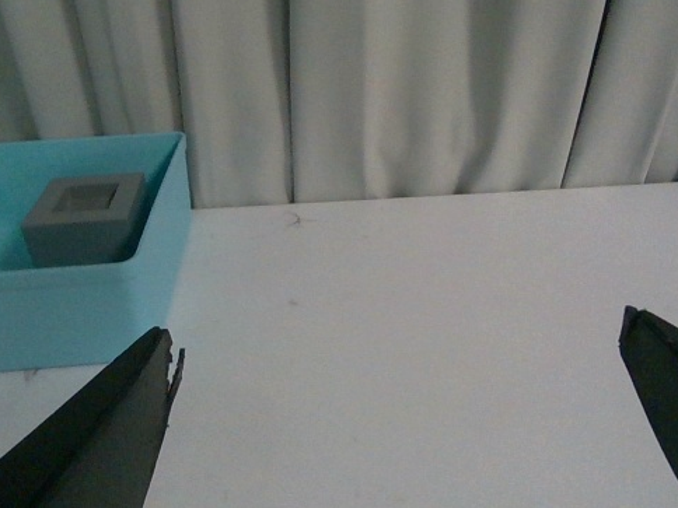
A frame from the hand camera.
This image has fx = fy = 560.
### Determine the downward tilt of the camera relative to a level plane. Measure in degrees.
36°

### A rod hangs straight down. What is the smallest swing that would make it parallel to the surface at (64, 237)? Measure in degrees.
1°

